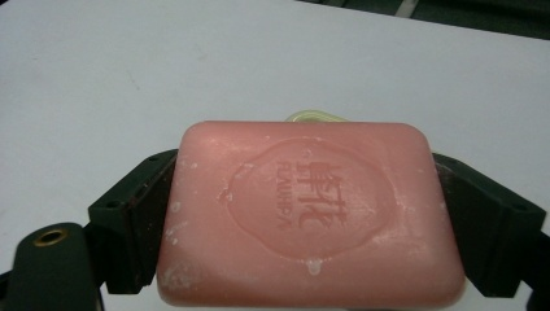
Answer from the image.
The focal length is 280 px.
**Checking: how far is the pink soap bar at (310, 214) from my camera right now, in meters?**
Depth: 0.069 m.

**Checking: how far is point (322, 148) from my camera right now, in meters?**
Depth: 0.078 m.

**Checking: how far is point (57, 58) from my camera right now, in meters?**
Depth: 0.321 m.

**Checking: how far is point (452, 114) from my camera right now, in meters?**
Depth: 0.218 m.

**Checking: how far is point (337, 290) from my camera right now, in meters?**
Depth: 0.062 m.

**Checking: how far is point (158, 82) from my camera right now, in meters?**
Depth: 0.278 m.

